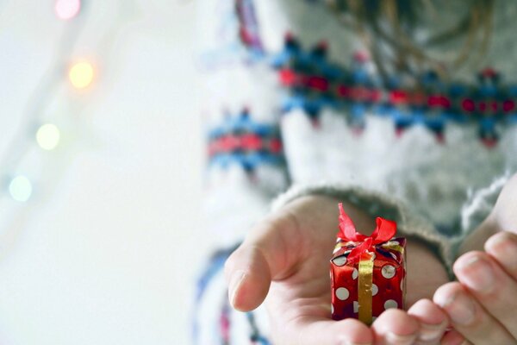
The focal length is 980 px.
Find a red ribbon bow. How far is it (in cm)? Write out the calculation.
Pixel: (366, 241)
Opposite edges: (338, 234), (394, 235)
Size in the image = sqrt((394 - 338)^2 + (235 - 234)^2) = 56 px
Real size ≈ 2.2 cm
Depth = focal length * real size / size in the image = 980 * 2.2 / 56 = 38.5 cm
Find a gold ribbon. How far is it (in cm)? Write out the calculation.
Pixel: (365, 287)
Opposite edges: (364, 323), (366, 252)
Size in the image = sqrt((366 - 364)^2 + (323 - 252)^2) = 71 px
Real size ≈ 2.7 cm
Depth = focal length * real size / size in the image = 980 * 2.7 / 71 = 37.3 cm
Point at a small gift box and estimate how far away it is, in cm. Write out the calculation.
Pixel: (367, 271)
Opposite edges: (362, 321), (377, 217)
Size in the image = sqrt((377 - 362)^2 + (321 - 217)^2) = 105 px
Real size ≈ 4.0 cm
Depth = focal length * real size / size in the image = 980 * 4.0 / 105 = 37.3 cm
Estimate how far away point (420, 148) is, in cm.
54.7
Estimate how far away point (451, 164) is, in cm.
54.3
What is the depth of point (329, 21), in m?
0.572
